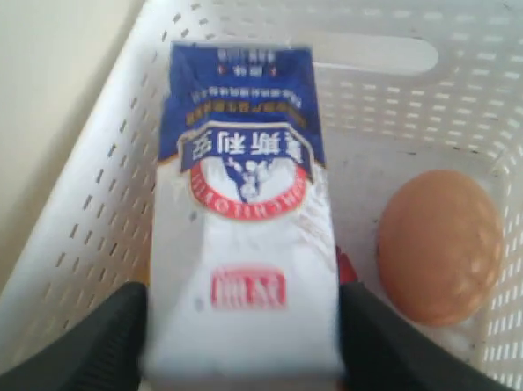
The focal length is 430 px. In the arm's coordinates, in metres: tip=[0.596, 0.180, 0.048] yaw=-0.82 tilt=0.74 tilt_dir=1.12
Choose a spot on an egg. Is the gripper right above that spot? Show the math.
Egg: at (439, 246)
Where the gripper would land: (245, 315)
Error right in the picture ≈ 0.057 m
Error up in the picture ≈ 0.025 m
Picture right, in the arm's axes = (cos(yaw), sin(yaw)) = (cos(-0.82), sin(-0.82)) = (0.682, -0.731)
Picture up, in the arm's axes = (-sin(yaw), cos(yaw)) = (0.731, 0.682)
Move = error right × picture right + error up × picture up = 0.057 × (0.682, -0.731) + 0.025 × (0.731, 0.682) = (0.057, -0.025) m
Goal = tip + move = (0.596, 0.180) + (0.057, -0.025) = (0.653, 0.155) m
Distance to move = √(0.057² + (-0.025)²) = 0.062 m
Lined up (within 0.02 m)? 0.062 ≥ 0.02, so no
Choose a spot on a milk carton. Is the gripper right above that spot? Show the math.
Milk carton: at (241, 202)
Where the gripper would land: (245, 315)
Error right in the picture ≈ 0.006 m
Error up in the picture ≈ 0.025 m
Picture right, in the arm's axes = (cos(yaw), sin(yaw)) = (cos(-0.82), sin(-0.82)) = (0.682, -0.731)
Picture up, in the arm's axes = (-sin(yaw), cos(yaw)) = (0.731, 0.682)
Move = error right × picture right + error up × picture up = 0.006 × (0.682, -0.731) + 0.025 × (0.731, 0.682) = (0.022, 0.013) m
Goal = tip + move = (0.596, 0.180) + (0.022, 0.013) = (0.618, 0.193) m
Distance to move = √(0.022² + 0.013²) = 0.026 m
Lined up (within 0.02 m)? 0.026 ≥ 0.02, so no
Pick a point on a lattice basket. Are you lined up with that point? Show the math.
Lattice basket: at (92, 228)
Where the gripper would land: (245, 315)
Error right in the picture ≈ -0.056 m
Error up in the picture ≈ 0.029 m
Picture right, in the arm's axes = (cos(yaw), sin(yaw)) = (cos(-0.82), sin(-0.82)) = (0.682, -0.731)
Picture up, in the arm's axes = (-sin(yaw), cos(yaw)) = (0.731, 0.682)
Move = error right × picture right + error up × picture up = -0.056 × (0.682, -0.731) + 0.029 × (0.731, 0.682) = (-0.017, 0.061) m
Goal = tip + move = (0.596, 0.180) + (-0.017, 0.061) = (0.579, 0.241) m
Distance to move = √((-0.017)² + 0.061²) = 0.063 m
Lined up (within 0.02 m)? 0.063 ≥ 0.02, so no
